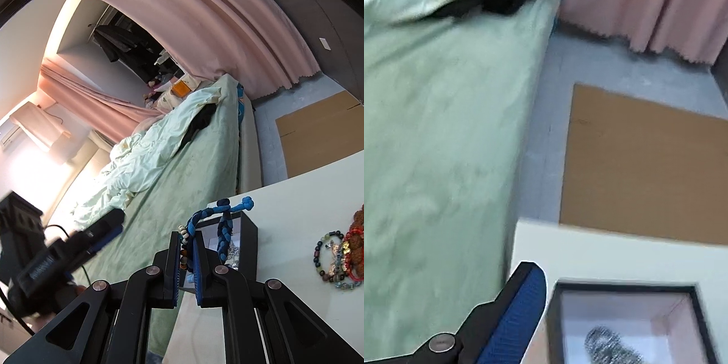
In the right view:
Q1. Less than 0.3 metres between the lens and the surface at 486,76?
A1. Nope.

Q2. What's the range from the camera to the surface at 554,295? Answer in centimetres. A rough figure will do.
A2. 24 centimetres.

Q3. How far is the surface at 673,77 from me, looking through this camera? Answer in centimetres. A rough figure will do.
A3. 156 centimetres.

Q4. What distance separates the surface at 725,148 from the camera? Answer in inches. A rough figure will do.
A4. 49 inches.

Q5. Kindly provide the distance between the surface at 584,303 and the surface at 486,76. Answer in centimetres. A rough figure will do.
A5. 36 centimetres.

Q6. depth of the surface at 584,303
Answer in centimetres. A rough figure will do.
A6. 26 centimetres.

